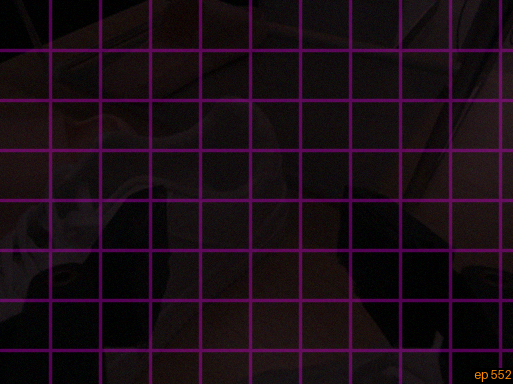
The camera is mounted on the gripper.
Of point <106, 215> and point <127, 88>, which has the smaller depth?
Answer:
Point <106, 215>.
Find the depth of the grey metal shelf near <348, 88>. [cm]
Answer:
40.7 cm.
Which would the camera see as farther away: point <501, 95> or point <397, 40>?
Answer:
Point <397, 40>.
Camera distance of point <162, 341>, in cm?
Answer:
20.5 cm.
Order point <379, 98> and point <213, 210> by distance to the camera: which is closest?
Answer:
Point <213, 210>.
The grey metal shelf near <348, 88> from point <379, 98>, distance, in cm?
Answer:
3.6 cm.
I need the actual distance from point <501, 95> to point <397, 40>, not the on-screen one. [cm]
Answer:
152.6 cm.
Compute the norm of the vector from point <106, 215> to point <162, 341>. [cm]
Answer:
9.1 cm.
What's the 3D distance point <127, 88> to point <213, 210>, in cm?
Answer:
25.6 cm.
